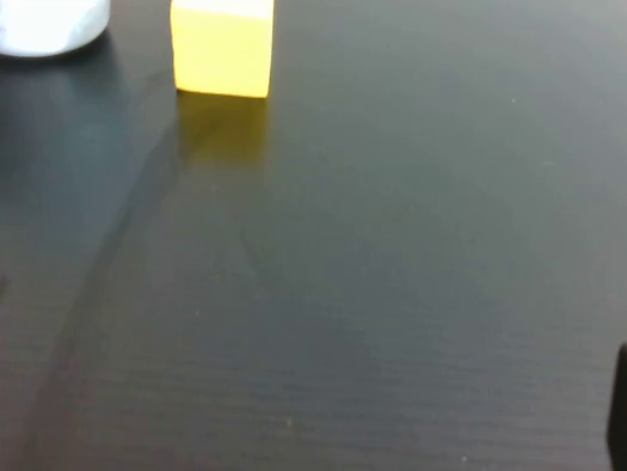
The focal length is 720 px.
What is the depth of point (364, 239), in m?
0.212
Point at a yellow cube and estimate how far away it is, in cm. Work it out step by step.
Location: (221, 11)
Edge pixels: (171, 27), (271, 34)
Span in the image = √((271 - 171)² + (34 - 27)²) = 100 px
Real span ≈ 3.2 cm
Depth = focal length × real span / span in the image = 720 × 3.2 / 100 = 23.0 cm
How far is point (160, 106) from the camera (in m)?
0.244
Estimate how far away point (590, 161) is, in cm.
25.7
